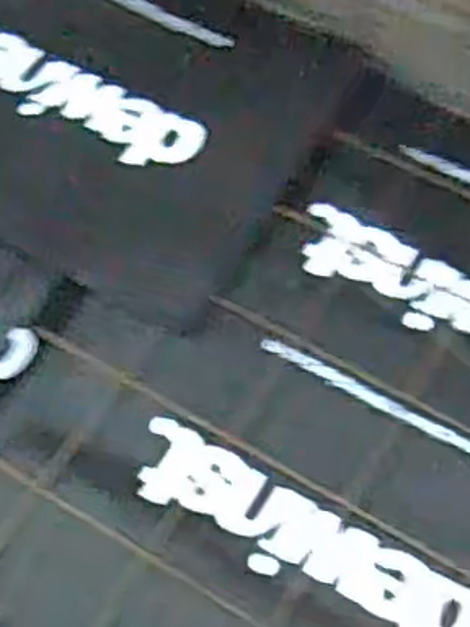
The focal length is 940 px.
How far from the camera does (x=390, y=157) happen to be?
2.943ft

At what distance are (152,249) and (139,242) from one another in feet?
0.05

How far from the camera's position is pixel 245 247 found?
842mm

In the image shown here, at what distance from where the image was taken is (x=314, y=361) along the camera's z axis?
792 mm

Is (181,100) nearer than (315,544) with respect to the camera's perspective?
No

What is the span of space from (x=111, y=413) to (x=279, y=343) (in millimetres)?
154

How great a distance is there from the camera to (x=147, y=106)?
0.92 metres

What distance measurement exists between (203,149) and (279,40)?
0.15 m

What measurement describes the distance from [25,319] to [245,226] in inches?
8.37

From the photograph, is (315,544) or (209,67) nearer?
(315,544)

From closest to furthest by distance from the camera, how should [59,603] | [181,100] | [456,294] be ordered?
[59,603]
[456,294]
[181,100]

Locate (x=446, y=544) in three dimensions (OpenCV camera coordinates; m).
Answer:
(0.159, 0.174, 0.707)

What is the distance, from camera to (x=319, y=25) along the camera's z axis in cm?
93.9

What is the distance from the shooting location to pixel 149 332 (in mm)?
805

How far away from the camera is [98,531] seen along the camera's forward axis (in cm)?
70.8

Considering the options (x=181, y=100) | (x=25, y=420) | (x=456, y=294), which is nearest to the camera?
(x=25, y=420)

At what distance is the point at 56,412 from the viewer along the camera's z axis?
0.76 m

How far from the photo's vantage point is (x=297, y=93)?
91.0 cm

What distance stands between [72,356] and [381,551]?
0.30 meters

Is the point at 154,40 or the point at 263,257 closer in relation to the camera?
the point at 263,257

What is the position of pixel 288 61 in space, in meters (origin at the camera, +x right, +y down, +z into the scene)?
(0.052, -0.246, 0.930)

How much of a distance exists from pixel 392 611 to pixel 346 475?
0.11 m

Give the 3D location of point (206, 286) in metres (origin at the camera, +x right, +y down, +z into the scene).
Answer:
(-0.025, -0.023, 0.824)
